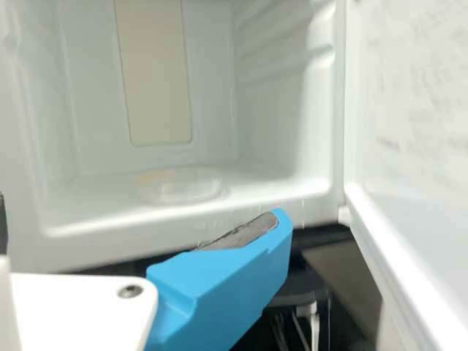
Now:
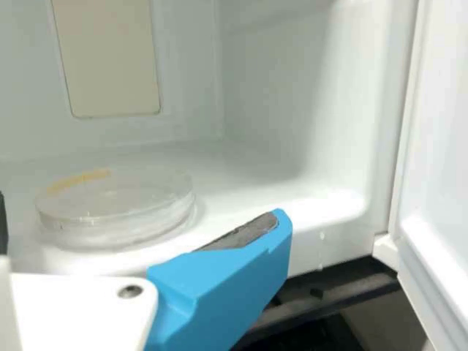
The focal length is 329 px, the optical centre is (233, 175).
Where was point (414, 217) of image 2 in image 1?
[358, 191]
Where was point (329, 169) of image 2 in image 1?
[309, 168]
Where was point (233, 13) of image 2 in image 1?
[243, 70]
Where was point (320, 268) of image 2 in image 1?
[303, 226]
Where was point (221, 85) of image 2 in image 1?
[236, 120]
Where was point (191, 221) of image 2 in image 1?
[222, 198]
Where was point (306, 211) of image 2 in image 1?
[293, 192]
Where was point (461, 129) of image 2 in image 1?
[375, 135]
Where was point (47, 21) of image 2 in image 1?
[117, 81]
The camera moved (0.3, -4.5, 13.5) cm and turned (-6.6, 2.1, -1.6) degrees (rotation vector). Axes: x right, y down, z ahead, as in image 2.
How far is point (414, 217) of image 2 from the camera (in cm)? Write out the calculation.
Match in image 1: (358, 191)
Lens distortion: small
Without the rotation = (358, 191) rotated by (6.6, -2.1, 1.6) degrees = (344, 156)
Parallax in x = 344 - 414 = -70 px
Pixels from centre = 344 - 233 = 111 px
Depth = (focal length * move right - pixels from centre * move ahead) / parallax = (329 * 0.3 - 111 * 13.5) / (-70) = (98.7 - 1498.5) / (-70) = -1399.8 / (-70) = 20.0 cm
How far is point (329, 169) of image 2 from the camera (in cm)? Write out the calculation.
Match in image 1: (309, 168)
Lens distortion: small
Without the rotation = (309, 168) rotated by (6.6, -2.1, 1.6) degrees = (298, 132)
Parallax in y = 132 - 169 = -37 px
Pixels from centre = 132 - 175 = -43 px
Depth = (focal length * move down - pixels from centre * move ahead) / parallax = (329 * (-4.5) - (-43) * 13.5) / (-37) = (-1480.5 - (-580.5)) / (-37) = -900 / (-37) = 24.3 cm
